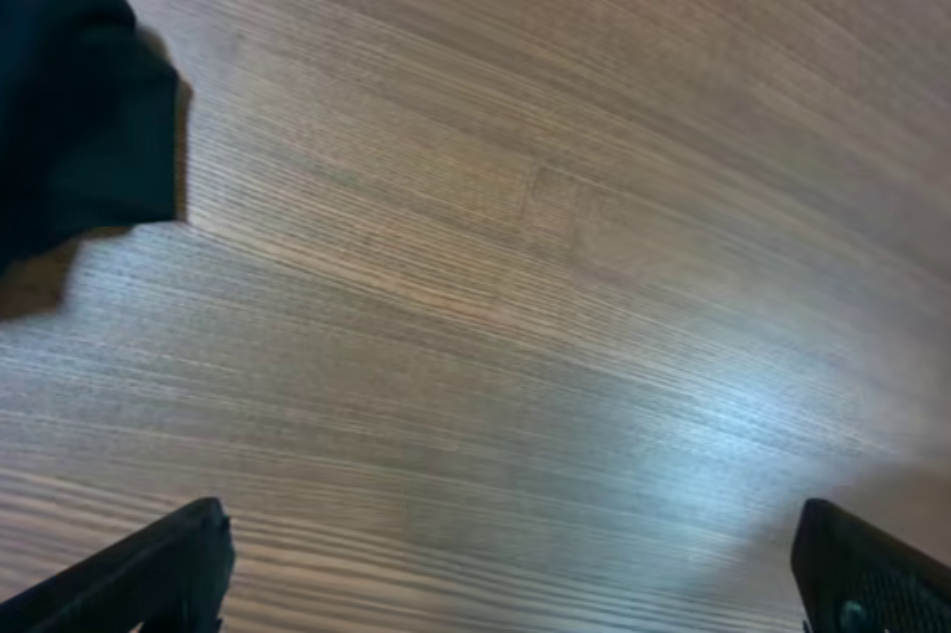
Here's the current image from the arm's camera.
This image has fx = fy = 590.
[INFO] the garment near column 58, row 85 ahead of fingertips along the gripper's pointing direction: 0.16 m
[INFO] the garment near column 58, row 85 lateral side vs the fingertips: Left
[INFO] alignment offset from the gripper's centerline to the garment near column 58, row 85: Left: 0.17 m, then up: 0.06 m
